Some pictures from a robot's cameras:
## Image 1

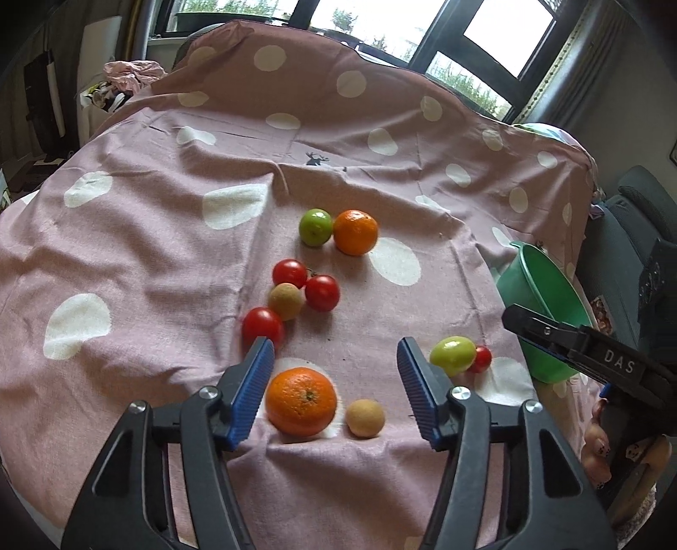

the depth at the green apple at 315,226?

237 mm

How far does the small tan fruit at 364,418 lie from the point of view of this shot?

147 mm

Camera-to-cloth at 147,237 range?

177 mm

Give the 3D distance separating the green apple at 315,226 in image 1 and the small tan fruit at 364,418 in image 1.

167 mm

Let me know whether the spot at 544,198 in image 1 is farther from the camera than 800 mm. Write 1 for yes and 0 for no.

0

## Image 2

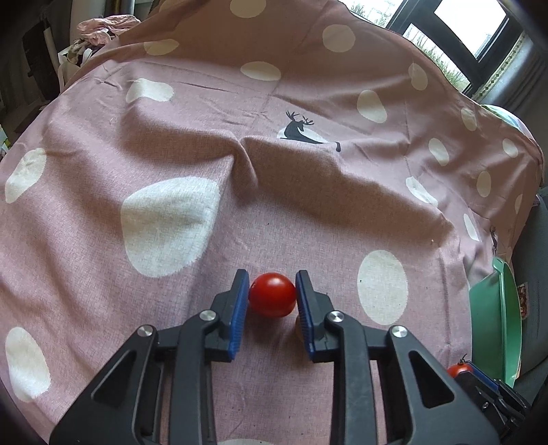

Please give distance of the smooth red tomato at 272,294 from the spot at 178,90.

251 mm

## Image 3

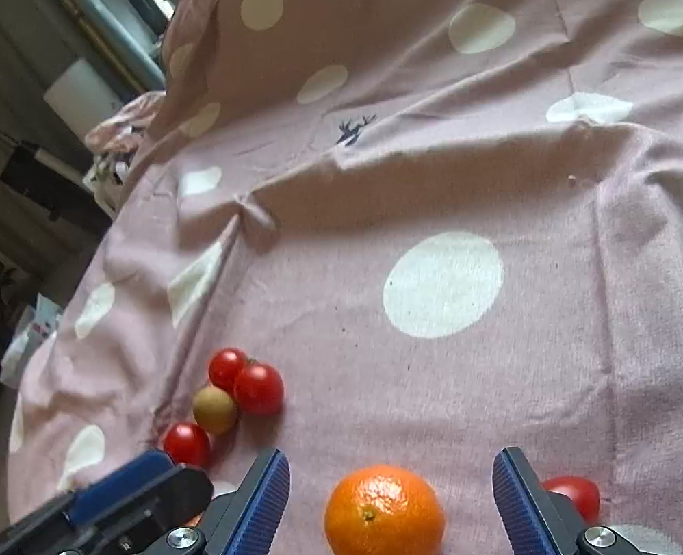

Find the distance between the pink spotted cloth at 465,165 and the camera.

245 mm

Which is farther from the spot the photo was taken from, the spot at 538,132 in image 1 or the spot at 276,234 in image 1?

the spot at 538,132 in image 1

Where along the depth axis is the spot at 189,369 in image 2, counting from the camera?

49 mm

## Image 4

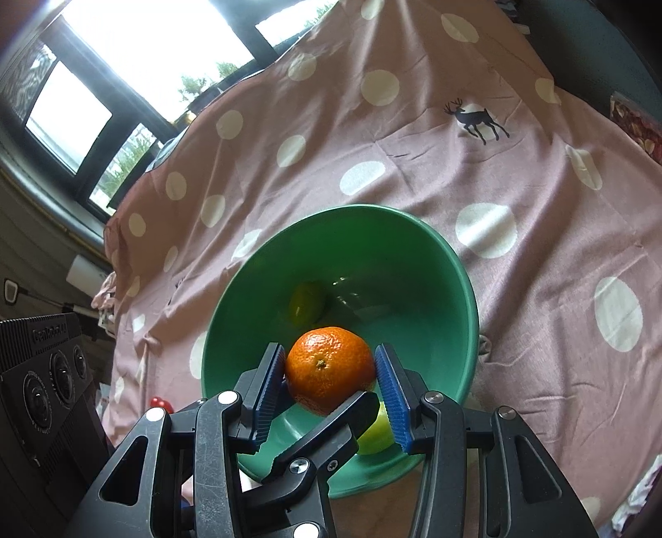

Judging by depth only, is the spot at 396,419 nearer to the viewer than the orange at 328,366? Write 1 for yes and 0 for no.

1

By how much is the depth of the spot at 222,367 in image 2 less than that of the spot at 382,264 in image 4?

109 mm

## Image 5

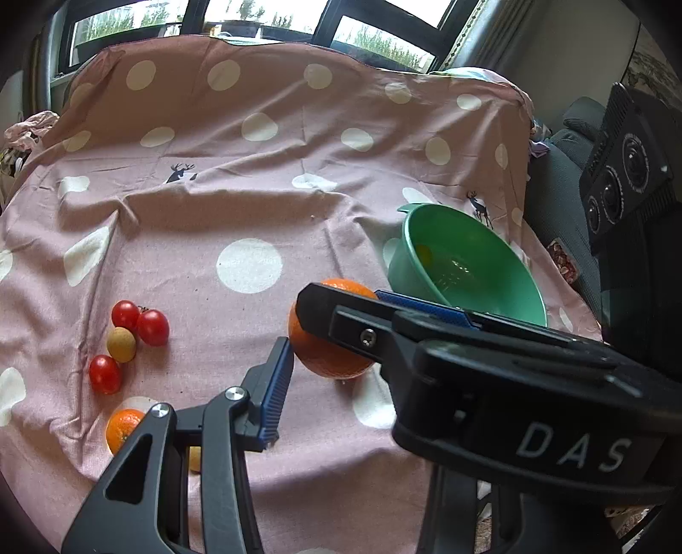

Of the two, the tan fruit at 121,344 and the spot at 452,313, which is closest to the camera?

the spot at 452,313

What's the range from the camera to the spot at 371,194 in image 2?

175 mm

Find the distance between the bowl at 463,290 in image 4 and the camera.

118 mm

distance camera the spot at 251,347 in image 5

201 mm

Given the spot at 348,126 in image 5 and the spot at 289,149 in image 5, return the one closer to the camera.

the spot at 289,149 in image 5

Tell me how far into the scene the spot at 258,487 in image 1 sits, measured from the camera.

91 mm

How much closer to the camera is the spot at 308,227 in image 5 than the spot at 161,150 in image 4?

243 mm

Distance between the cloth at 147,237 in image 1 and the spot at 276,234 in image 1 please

125 mm

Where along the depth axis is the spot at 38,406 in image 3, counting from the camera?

357 mm

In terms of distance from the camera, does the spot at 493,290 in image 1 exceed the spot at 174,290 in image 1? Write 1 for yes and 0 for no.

1

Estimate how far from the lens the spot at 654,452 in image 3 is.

109 mm

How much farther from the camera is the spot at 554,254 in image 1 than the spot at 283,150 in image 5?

146 mm

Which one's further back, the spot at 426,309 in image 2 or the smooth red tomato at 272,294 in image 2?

the spot at 426,309 in image 2

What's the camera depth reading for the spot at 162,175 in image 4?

488 mm

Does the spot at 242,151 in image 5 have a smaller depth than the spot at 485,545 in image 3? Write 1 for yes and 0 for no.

0

